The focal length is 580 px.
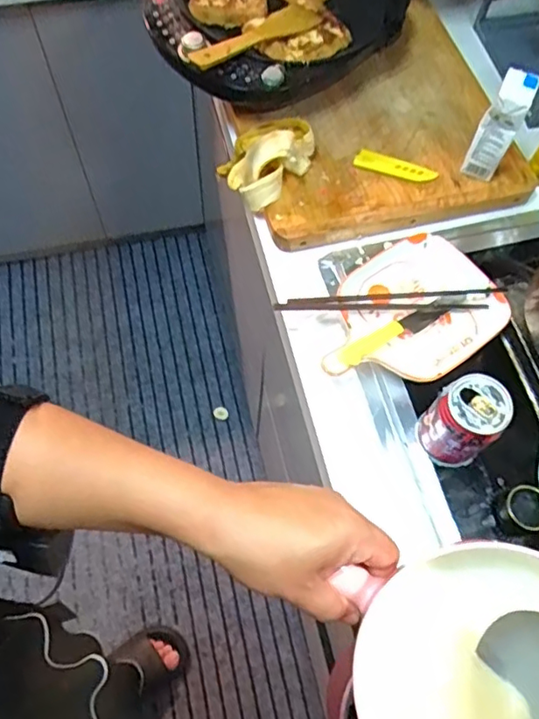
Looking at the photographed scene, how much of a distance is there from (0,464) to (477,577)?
11.14 inches

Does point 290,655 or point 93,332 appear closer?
point 290,655

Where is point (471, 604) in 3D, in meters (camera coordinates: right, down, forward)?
(0.124, 0.151, 0.355)

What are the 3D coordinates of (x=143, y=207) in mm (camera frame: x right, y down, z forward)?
(-350, -420, 1607)

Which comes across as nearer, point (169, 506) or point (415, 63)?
point (169, 506)

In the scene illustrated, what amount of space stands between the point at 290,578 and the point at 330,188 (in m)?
0.538

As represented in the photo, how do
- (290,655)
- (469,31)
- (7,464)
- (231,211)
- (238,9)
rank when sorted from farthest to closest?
(231,211)
(290,655)
(469,31)
(238,9)
(7,464)

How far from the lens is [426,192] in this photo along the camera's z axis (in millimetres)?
729

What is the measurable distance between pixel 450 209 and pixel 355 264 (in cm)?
15.9

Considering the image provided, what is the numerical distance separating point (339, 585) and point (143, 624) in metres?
1.056

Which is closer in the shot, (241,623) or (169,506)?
(169,506)

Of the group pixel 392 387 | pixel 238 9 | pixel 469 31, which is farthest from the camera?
pixel 469 31

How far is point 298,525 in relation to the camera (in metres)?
0.321

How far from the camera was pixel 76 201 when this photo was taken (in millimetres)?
1594

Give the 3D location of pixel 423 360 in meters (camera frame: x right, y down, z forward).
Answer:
(0.168, 0.002, 0.633)

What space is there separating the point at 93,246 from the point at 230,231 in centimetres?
41.9

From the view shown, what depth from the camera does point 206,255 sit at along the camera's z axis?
1646 mm

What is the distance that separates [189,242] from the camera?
1663 millimetres

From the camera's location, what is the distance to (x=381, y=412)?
25.15 inches

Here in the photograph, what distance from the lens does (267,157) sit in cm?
70.0

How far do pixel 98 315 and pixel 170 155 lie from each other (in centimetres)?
46.7

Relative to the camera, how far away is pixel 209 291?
1.593 metres

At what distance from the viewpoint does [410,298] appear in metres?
0.662
